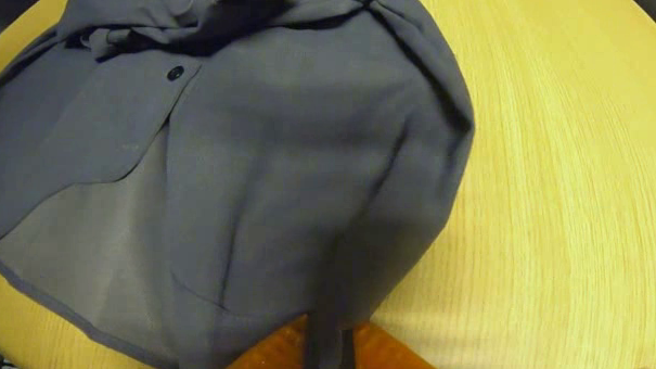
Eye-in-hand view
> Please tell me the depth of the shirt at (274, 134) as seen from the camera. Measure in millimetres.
approximately 186 millimetres
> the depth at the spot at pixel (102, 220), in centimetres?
approximately 16.3 centimetres
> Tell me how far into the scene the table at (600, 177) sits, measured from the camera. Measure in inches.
approximately 6.5 inches
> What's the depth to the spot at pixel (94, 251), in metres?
approximately 0.153 metres
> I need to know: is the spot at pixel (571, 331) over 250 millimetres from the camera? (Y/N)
N
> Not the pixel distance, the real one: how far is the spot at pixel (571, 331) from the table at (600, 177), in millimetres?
approximately 107 millimetres
